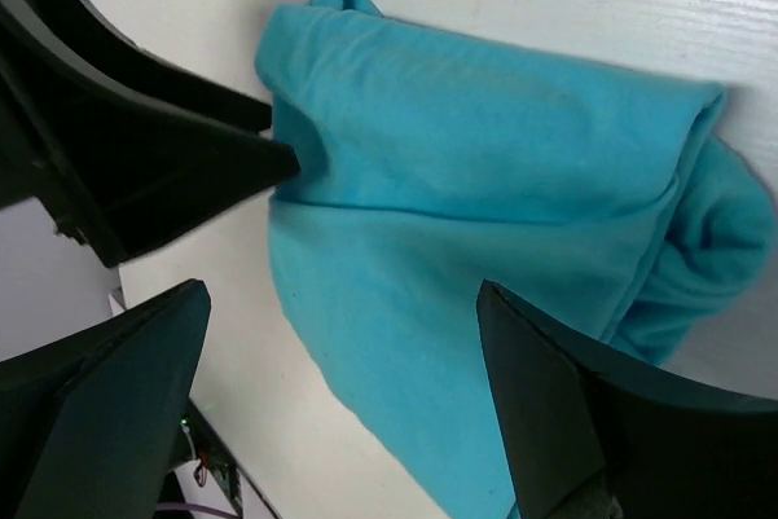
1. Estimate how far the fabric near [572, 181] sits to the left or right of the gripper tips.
Right by 0.071 meters.
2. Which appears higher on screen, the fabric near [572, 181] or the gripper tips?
The fabric near [572, 181].
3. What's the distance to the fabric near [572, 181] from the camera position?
Approximately 0.156 meters.
